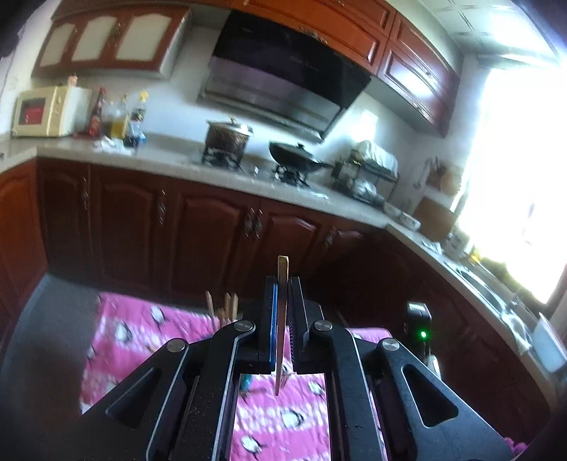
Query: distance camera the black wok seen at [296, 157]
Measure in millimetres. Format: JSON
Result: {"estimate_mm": 1070}
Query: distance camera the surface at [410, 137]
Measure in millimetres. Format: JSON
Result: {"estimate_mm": 1611}
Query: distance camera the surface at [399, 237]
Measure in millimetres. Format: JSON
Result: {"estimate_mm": 1119}
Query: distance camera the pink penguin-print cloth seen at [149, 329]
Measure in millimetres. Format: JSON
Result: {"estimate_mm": 399}
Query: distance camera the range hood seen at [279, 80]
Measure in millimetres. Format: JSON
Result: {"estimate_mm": 1035}
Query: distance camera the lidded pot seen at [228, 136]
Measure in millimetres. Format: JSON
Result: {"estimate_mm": 928}
